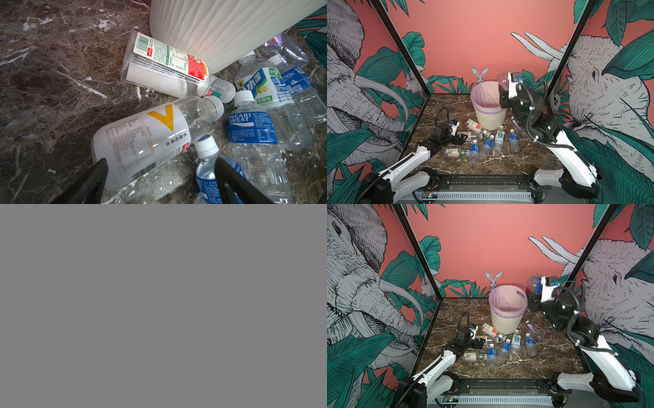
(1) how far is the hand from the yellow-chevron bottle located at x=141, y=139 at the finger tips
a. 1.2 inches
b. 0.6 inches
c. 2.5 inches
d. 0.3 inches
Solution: a.
